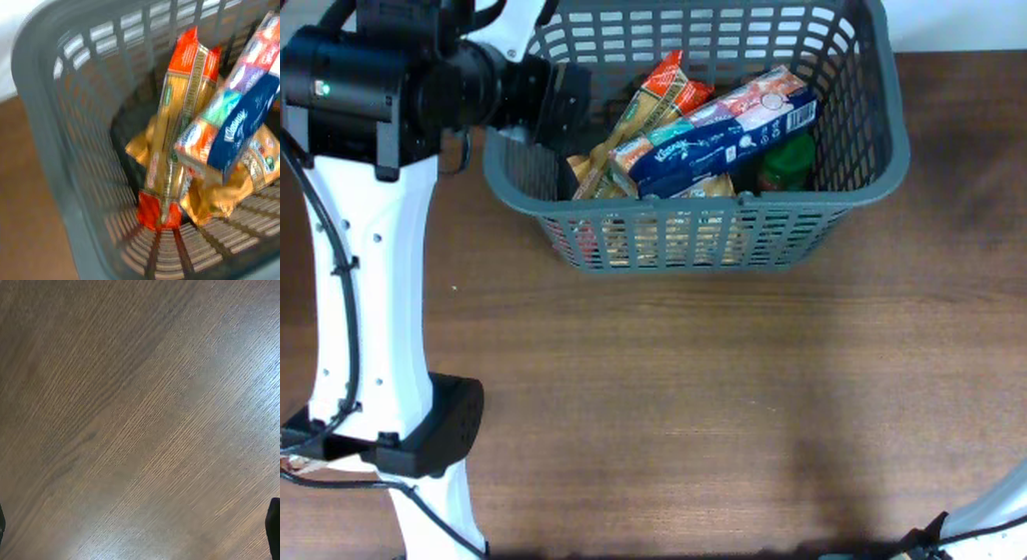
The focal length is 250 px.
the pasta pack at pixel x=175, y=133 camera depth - 36.7 cm
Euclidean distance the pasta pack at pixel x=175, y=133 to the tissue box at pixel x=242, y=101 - 10.2 cm
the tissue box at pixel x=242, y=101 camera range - 31.8 cm
